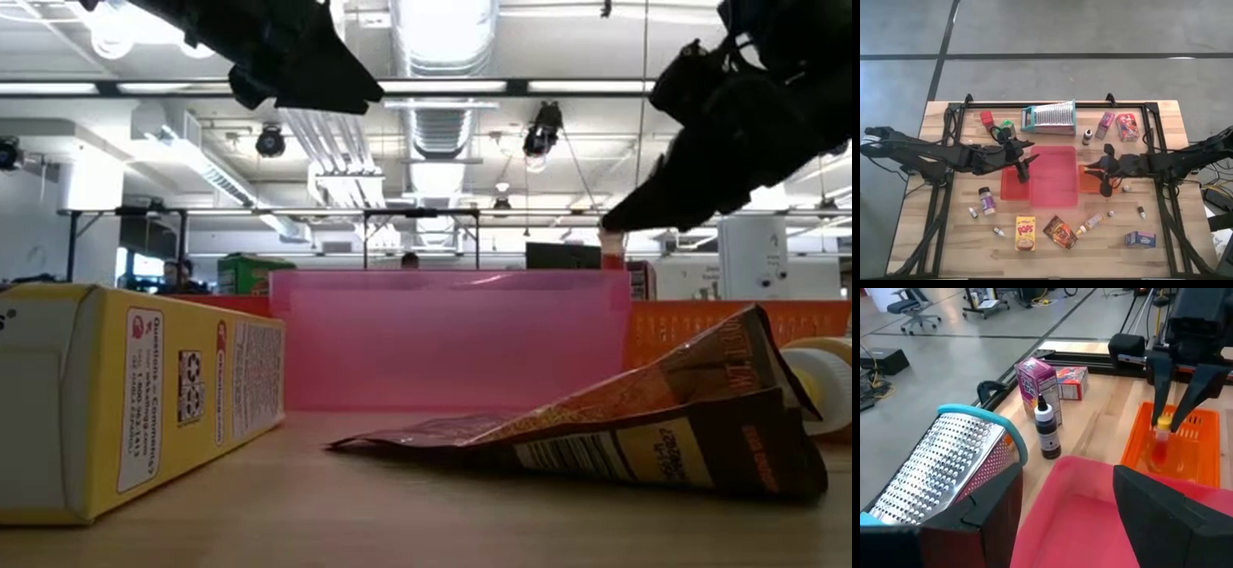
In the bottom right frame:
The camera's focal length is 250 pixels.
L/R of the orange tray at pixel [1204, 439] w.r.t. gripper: right
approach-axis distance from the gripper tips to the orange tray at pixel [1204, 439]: 10.2 inches
